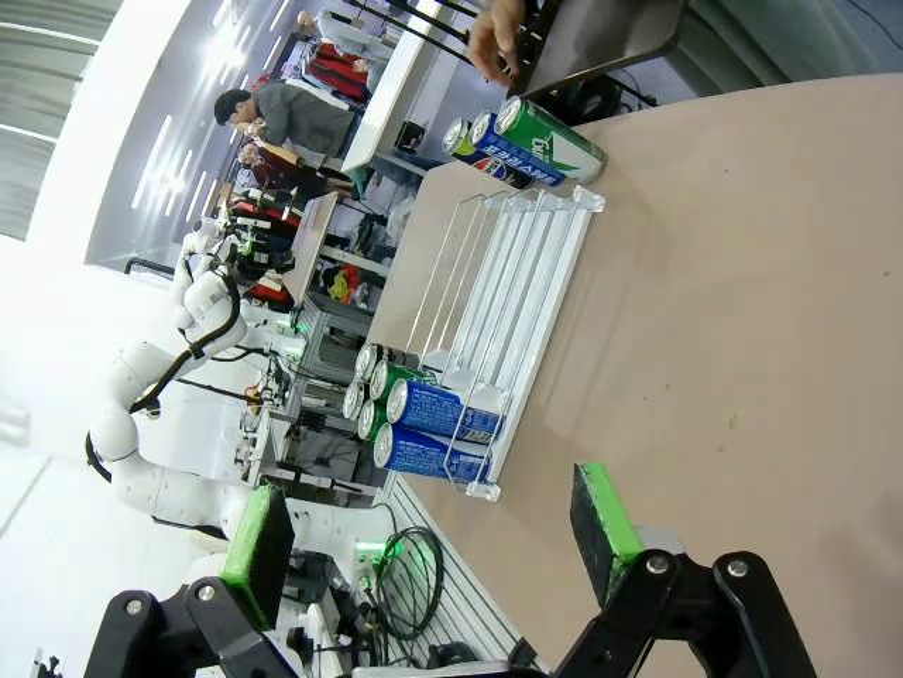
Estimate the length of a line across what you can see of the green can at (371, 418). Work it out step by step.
Actual size: about 4.9 cm
Opposite edges: (362, 438), (379, 404)
Size in the image = sqrt((379 - 362)^2 + (438 - 404)^2) = 38 px
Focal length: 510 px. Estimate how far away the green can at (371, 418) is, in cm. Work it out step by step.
Depth = focal length * actual size / size in the image = 510 * 4.9 / 38 = 65.8 cm
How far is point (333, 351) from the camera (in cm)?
289.2
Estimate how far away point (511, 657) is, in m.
0.665
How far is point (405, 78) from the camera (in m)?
1.845
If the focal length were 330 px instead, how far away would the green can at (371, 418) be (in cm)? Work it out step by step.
Depth = focal length * actual size / size in the image = 330 * 4.9 / 38 = 42.6 cm
